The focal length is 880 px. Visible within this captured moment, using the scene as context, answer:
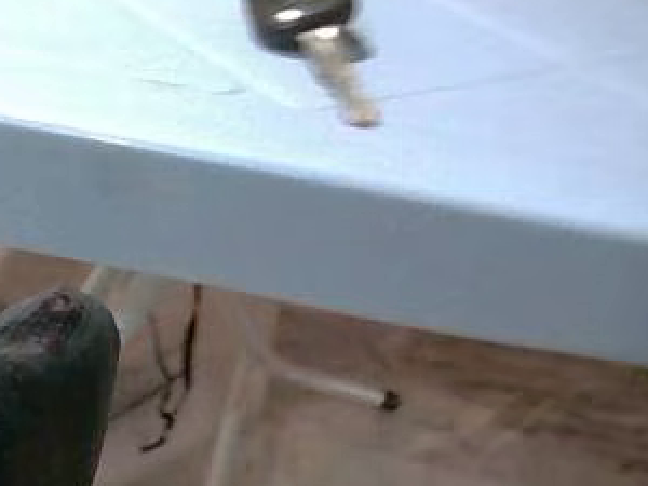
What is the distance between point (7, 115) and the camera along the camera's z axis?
0.220 m

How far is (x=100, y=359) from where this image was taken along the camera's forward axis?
0.310ft

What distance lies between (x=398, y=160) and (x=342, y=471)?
0.899 metres

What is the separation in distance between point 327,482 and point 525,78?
0.845 meters

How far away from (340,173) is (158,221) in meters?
0.051

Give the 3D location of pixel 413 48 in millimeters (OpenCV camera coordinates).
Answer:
(29, -63, 287)

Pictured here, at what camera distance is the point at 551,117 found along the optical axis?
0.261 meters

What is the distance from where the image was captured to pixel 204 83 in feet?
0.794

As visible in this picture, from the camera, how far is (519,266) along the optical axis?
228 millimetres

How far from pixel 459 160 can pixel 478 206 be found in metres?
0.015

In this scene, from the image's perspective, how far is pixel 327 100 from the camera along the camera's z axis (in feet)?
0.804

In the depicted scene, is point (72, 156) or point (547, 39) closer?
point (72, 156)

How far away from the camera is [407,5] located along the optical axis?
319 mm

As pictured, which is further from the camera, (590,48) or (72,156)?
(590,48)

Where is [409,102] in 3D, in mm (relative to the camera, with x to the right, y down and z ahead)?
(24, -40, 252)

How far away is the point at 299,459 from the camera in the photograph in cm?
107.5
